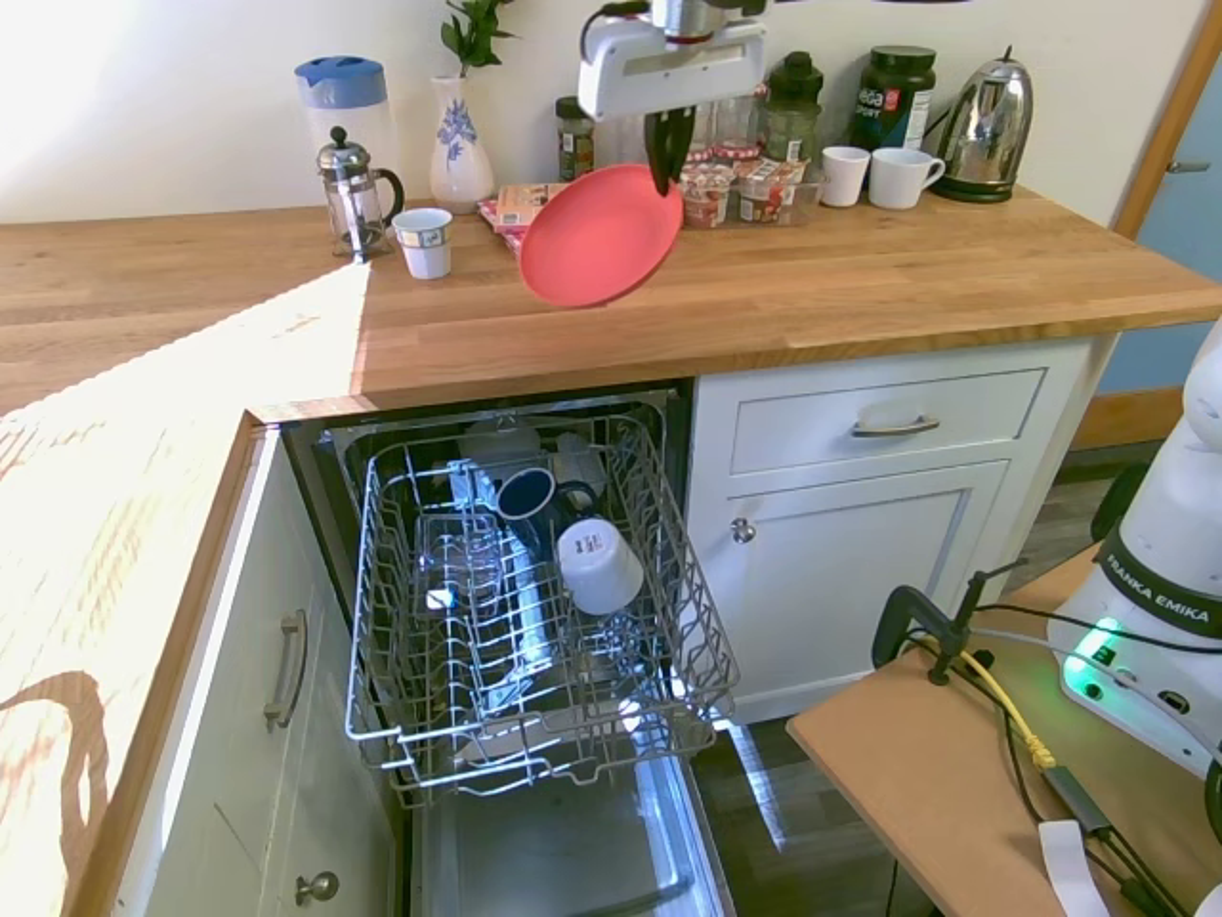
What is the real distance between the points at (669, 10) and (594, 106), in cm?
10.2
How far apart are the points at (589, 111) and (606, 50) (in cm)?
5.5
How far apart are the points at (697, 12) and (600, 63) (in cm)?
9.5
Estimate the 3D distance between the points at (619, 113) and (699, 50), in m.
0.097
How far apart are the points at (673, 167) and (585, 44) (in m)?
0.167
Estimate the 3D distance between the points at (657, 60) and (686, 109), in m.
0.068
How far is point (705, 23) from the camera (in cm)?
68.3
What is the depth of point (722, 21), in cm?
69.5
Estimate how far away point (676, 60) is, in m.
0.725
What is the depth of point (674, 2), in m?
0.666
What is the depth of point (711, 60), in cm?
74.0
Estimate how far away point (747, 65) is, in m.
0.763
